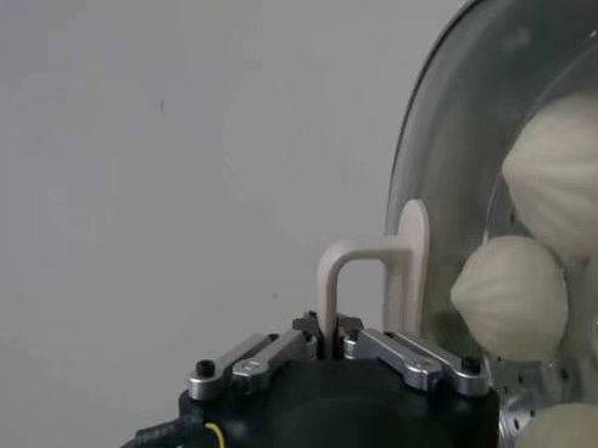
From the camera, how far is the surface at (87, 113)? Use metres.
0.47 m
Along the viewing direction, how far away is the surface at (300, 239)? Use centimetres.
48 cm
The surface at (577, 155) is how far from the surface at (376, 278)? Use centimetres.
33 cm
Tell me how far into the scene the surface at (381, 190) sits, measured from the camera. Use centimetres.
48 cm
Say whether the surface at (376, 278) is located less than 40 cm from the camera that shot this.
No
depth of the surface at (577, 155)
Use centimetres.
17 cm
